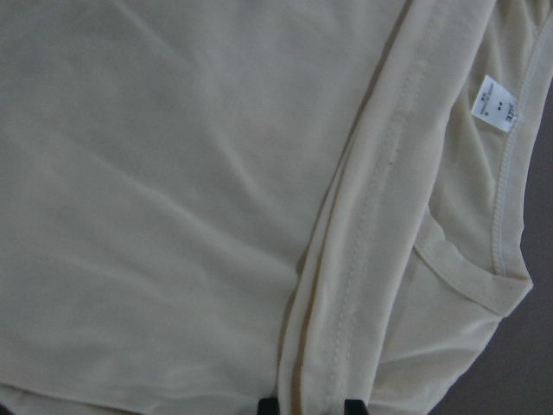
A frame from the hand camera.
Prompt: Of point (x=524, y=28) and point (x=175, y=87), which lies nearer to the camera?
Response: point (x=175, y=87)

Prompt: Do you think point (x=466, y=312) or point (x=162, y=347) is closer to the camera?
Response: point (x=162, y=347)

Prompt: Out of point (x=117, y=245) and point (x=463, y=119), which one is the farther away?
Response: point (x=463, y=119)

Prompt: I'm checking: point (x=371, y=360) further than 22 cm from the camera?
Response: No

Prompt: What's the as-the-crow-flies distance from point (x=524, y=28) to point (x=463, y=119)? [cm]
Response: 6.4

